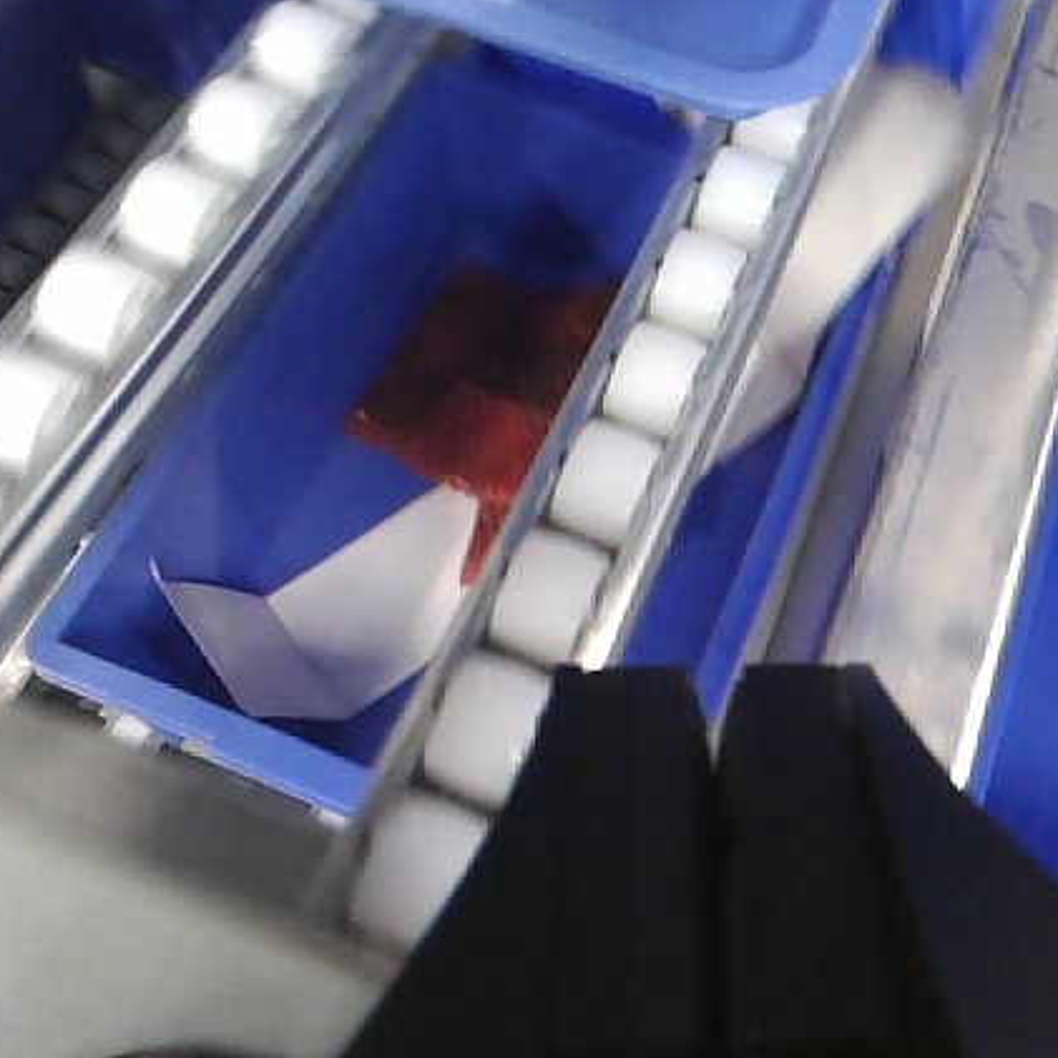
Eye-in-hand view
Operator: How wide does the hand have to open to take the white rollers? Measure in centimetres.
Robot: 2.2 centimeters
Operator: Give me the range from the camera to the dark-blue bin. Measure in centimetres.
Robot: 83.3 centimeters
Operator: Let me know the depth of the white rollers. Measure in centimetres.
Robot: 34.0 centimeters
